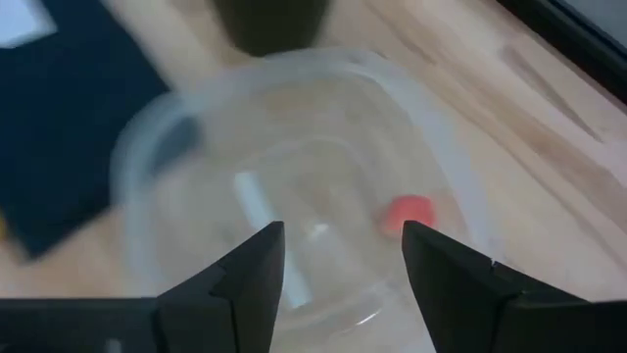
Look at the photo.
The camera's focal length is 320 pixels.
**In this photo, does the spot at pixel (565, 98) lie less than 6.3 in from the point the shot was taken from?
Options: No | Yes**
No

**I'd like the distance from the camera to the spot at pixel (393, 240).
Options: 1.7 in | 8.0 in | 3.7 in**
8.0 in

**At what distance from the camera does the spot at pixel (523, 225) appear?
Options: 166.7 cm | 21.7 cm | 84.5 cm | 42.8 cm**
21.7 cm

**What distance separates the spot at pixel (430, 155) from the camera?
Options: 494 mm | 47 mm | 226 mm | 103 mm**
226 mm

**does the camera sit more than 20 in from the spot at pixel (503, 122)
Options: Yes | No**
No

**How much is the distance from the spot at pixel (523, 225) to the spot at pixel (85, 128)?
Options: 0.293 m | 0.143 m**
0.293 m

